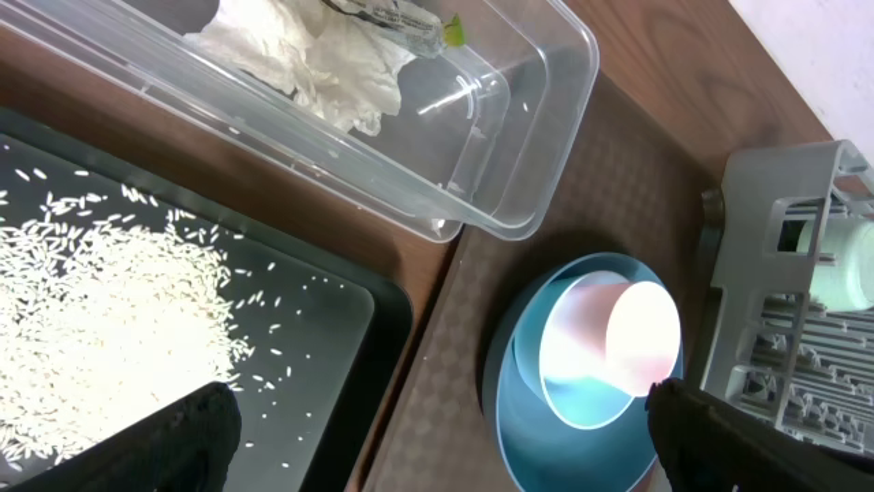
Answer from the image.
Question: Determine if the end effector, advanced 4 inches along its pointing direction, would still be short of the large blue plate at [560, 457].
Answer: yes

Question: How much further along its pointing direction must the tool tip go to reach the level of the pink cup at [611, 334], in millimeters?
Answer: In the gripper's forward direction, the gap from the tips to the pink cup at [611, 334] measures 157 millimeters.

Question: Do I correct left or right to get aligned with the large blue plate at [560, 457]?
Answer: To center on the large blue plate at [560, 457], the arm must translate right.

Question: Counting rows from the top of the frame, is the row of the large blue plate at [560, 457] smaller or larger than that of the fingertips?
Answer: The row number is larger for the large blue plate at [560, 457].

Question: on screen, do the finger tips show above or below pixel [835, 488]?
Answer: The finger tips appear above pixel [835, 488] in the image.

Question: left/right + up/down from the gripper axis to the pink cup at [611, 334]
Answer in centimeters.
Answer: The in-plane displacement from the gripper axis to the pink cup at [611, 334] amounts to 10.9 centimeters right and 10.1 centimeters down.

